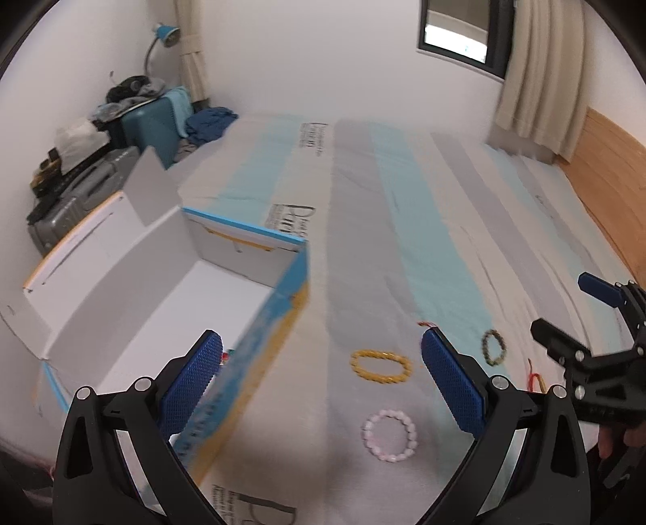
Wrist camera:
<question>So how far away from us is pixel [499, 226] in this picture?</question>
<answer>It's roughly 57 cm from the lens.</answer>
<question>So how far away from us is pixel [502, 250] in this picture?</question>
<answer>It's roughly 50 cm from the lens.</answer>
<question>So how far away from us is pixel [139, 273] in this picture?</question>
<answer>It's roughly 30 cm from the lens.</answer>
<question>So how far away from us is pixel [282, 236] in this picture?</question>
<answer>It's roughly 30 cm from the lens.</answer>
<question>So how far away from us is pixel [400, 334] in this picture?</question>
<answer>It's roughly 34 cm from the lens.</answer>
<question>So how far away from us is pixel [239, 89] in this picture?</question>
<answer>It's roughly 89 cm from the lens.</answer>
